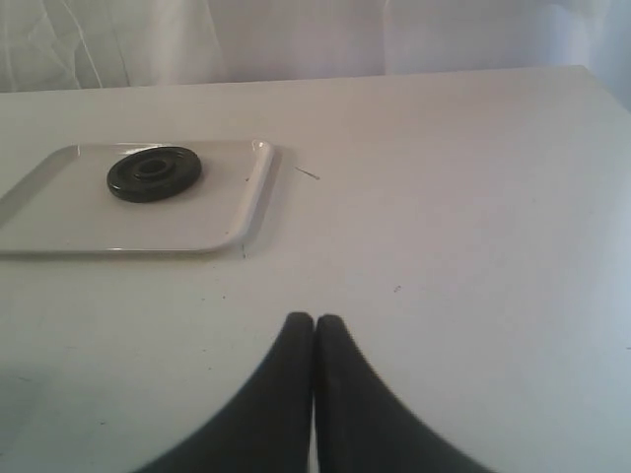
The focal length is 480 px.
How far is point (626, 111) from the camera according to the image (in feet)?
1.67

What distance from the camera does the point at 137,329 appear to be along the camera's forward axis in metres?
0.34

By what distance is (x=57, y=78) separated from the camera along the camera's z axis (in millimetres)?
765

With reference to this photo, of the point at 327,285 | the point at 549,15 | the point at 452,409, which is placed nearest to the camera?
the point at 452,409

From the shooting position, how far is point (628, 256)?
0.34 meters

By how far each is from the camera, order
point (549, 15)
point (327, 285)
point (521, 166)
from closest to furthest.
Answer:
1. point (327, 285)
2. point (521, 166)
3. point (549, 15)

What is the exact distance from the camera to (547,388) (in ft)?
0.86

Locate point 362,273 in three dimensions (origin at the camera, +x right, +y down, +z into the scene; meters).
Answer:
(0.035, 0.043, 0.354)

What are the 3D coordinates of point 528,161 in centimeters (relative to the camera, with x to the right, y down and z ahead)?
(19.8, -4.9, 45.2)

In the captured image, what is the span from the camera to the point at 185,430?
0.27m

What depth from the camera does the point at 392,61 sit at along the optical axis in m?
0.71

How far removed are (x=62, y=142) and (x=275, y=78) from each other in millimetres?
306

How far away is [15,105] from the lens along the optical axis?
0.76 m

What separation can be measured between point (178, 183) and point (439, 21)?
0.43 m

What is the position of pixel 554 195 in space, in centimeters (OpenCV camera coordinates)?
(19.8, -1.5, 40.4)

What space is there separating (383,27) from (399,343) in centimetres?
51.5

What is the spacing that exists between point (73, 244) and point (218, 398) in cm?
22.8

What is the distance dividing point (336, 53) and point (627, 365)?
1.833 ft

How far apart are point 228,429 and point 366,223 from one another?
13.58 inches

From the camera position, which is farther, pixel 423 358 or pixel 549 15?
pixel 549 15

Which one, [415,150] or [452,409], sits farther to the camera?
[415,150]

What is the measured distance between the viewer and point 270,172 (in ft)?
1.62
